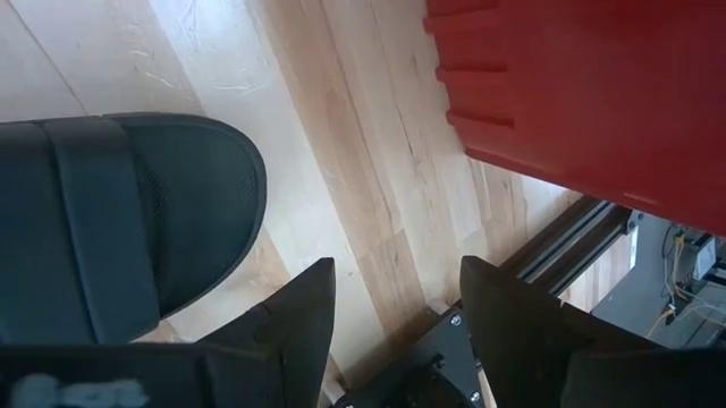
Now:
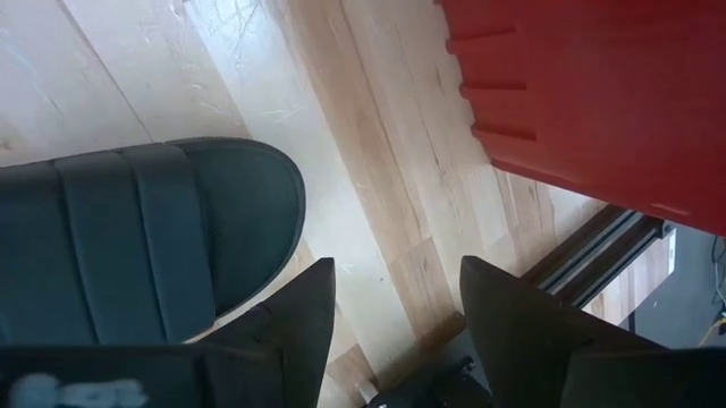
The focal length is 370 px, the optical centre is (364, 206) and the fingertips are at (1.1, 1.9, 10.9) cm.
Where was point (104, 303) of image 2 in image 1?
[13, 301]
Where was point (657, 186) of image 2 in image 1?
[638, 179]
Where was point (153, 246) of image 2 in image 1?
[79, 234]
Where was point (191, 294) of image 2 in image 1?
[128, 289]
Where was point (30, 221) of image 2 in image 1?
out of view
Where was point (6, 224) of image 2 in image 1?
out of view
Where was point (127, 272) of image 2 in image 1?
[44, 264]
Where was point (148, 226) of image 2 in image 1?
[70, 208]
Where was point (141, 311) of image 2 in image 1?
[63, 309]
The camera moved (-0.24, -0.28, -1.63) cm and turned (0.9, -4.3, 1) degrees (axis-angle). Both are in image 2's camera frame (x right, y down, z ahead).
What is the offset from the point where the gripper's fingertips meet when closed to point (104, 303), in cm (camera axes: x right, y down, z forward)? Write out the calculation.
Same point in image 1: (13, 301)
Lens distortion: small
Without the rotation = (13, 301) rotated by (-0.9, 4.3, -1) degrees = (63, 306)
Shift in x = 63 - 104 = -41 px
Pixels from centre = 63 - 364 = -301 px
Depth = (focal length × move right - pixels from centre × move ahead) / shift = (370 × (-0.24) - (-301) × (-1.63)) / (-41) = (-88.8 - 490.63) / (-41) = -579.43 / (-41) = 14.1 cm
Right of the camera = (x - centre x) × depth / focal length = (104 - 364) × 14.1 / 370 = -9.9 cm
Down from the camera = (y - centre y) × depth / focal length = (303 - 206) × 14.1 / 370 = 3.7 cm
Offset = (right, down, depth) - fingertips = (-9.9, 3.7, 14.1) - (1.1, 1.9, 10.9) = (-11.0, 1.8, 3.2) cm
Between the fingers? no
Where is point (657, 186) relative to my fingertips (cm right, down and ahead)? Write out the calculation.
Same point in image 1: (638, 179)
Lens distortion: small
Without the rotation = (638, 179) rotated by (-0.9, 4.3, -1) degrees = (683, 178)
Shift in x = 683 - 657 = 26 px
Pixels from centre = 683 - 364 = 319 px
Depth = (focal length × move right - pixels from centre × move ahead) / shift = (370 × (-0.24) - 319 × (-1.63)) / 26 = (-88.8 - (-519.97)) / 26 = 431.17 / 26 = 16.6 cm
Right of the camera ≈ 13.3 cm
Down from the camera ≈ -0.9 cm
Offset = (right, down, depth) - fingertips = (13.3, -0.9, 16.6) - (1.1, 1.9, 10.9) = (12.2, -2.8, 5.7) cm
Between the fingers? no
